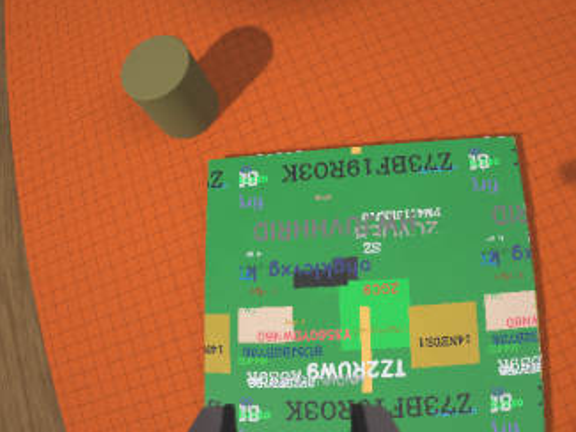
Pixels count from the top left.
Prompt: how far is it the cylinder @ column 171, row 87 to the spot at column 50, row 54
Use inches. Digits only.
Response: 5.9

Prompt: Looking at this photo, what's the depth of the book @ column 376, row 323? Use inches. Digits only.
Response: 9.6

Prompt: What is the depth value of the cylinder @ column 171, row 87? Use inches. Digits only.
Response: 10.0

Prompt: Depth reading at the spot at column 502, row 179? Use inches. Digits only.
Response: 9.8

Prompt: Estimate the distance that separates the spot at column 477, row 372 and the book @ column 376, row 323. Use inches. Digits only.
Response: 2.0

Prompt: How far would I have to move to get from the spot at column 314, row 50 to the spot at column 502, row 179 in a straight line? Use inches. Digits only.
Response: 5.0

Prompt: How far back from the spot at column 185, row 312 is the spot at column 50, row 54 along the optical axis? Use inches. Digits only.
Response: 2.8

